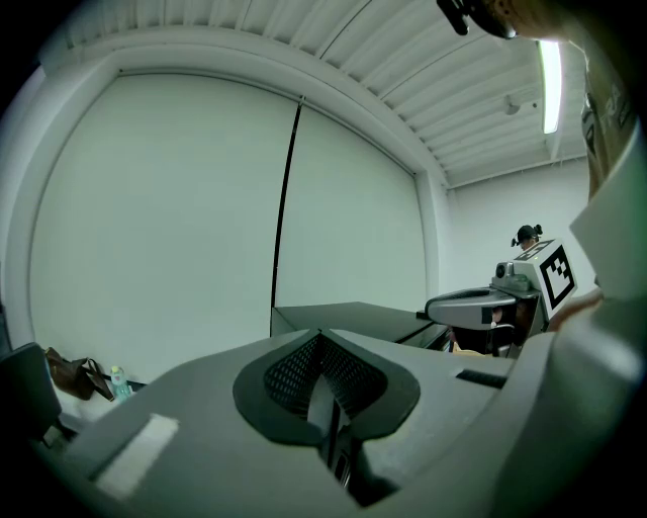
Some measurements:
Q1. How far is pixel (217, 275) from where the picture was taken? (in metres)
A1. about 0.644 metres

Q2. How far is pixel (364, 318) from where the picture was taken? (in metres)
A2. about 0.378 metres

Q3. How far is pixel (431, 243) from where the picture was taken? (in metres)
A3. about 1.630 metres

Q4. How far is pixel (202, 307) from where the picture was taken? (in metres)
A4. about 0.592 metres

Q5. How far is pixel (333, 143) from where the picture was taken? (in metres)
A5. about 1.110 metres

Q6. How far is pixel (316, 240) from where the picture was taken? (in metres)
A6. about 0.979 metres

